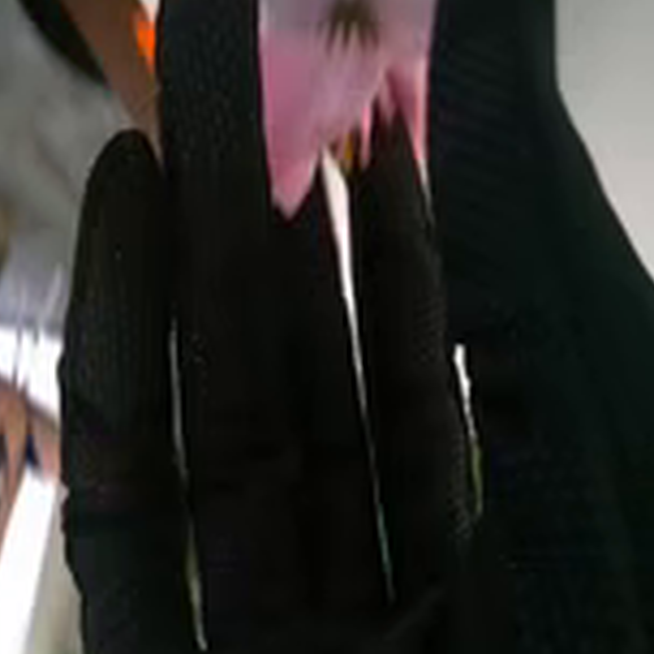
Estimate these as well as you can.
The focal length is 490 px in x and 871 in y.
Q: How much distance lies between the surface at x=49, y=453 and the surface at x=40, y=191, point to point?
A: 78 centimeters
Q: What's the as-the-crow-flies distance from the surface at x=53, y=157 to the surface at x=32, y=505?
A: 136 centimeters
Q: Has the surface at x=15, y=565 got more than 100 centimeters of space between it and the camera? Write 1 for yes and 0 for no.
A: 1
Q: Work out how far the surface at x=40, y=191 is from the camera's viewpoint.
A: 192 centimeters
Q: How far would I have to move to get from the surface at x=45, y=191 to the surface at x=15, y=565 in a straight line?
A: 131 centimeters
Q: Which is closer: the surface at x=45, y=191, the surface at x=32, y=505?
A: the surface at x=45, y=191
